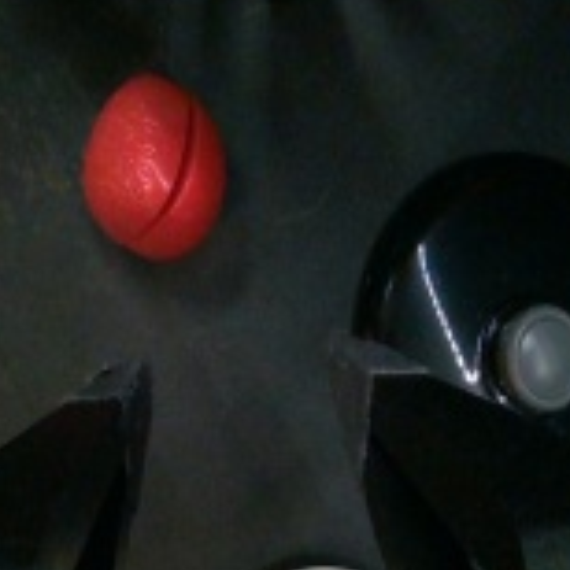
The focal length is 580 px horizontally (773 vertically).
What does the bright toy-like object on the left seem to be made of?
Shiny plastic
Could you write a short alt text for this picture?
A gripper's two dark jaws reach over a dim surface holding a glossy red object and a round black item with a grey knob.
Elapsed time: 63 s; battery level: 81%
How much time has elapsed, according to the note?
63 s
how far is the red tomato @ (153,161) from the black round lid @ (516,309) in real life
0.135 m.
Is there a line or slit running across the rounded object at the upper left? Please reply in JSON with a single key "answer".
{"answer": "yes"}
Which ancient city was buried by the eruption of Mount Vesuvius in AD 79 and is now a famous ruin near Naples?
Pompeii
